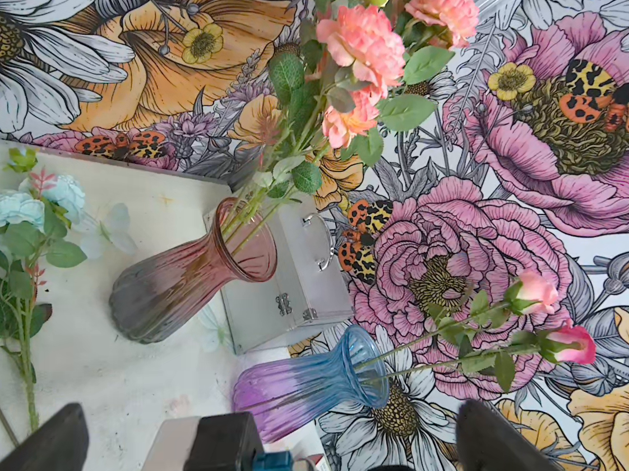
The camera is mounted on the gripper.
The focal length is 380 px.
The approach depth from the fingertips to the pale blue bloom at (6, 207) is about 29.4 centimeters.
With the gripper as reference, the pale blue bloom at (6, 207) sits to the left.
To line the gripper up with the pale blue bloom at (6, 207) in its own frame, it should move 28.4 centimeters left and 8.7 centimeters down.
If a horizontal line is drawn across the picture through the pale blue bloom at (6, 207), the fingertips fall below it.
